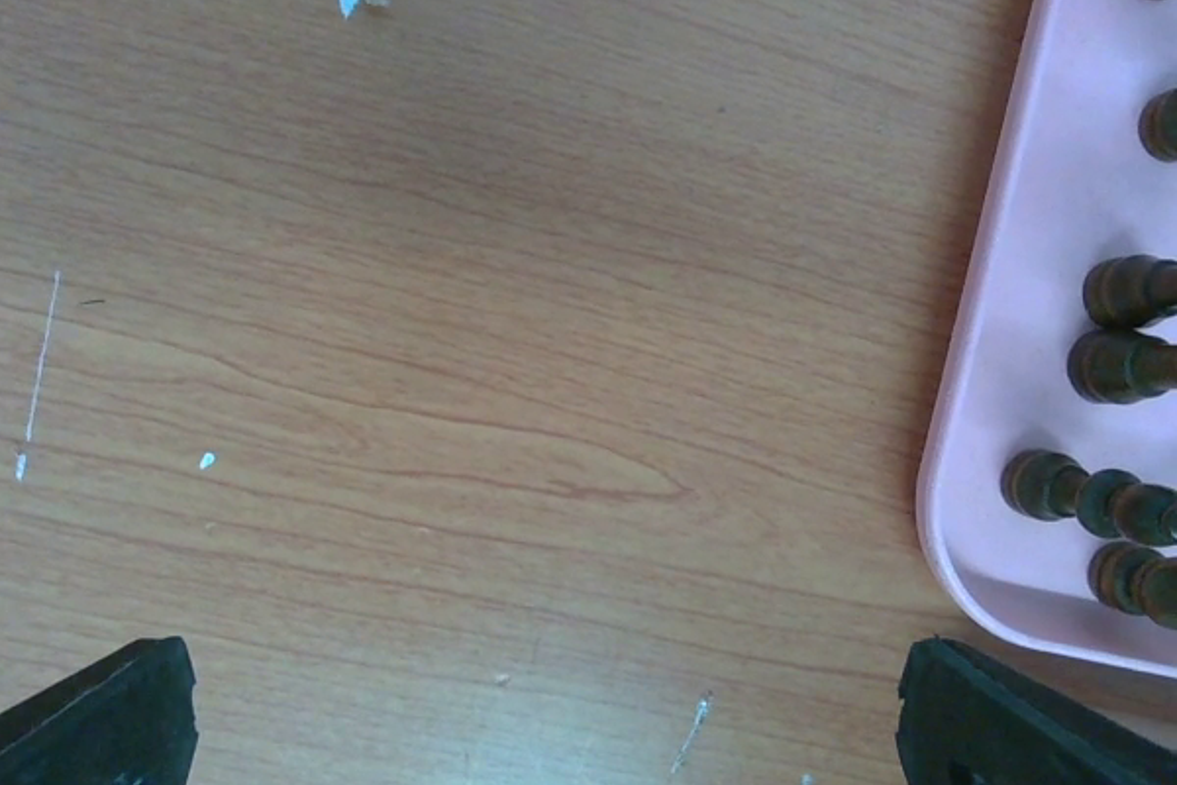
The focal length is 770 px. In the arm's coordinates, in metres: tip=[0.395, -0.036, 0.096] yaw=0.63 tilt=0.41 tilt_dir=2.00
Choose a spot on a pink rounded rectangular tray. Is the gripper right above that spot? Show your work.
Pink rounded rectangular tray: pixel (1079, 197)
Spot straight below the gripper: (516, 552)
Error right in the picture ~ 0.133 m
Error up in the picture ~ 0.082 m
Picture right, in the arm's axes = (cos(yaw), sin(yaw)) = (cos(0.63), sin(0.63)) = (0.808, 0.589)
Picture up, in the arm's axes = (-sin(yaw), cos(yaw)) = (-0.589, 0.808)
Move = error right * picture right + error up * picture up = 0.133 * (0.808, 0.589) + 0.082 * (-0.589, 0.808) = (0.059, 0.145) m
New position = tip + move = (0.395, -0.036) + (0.059, 0.145) = (0.454, 0.109) m
Distance to move = sqrt(0.059**2 + 0.145**2) = 0.157 m
Lined up (within 0.02 m)? 0.157 >= 0.02, so no
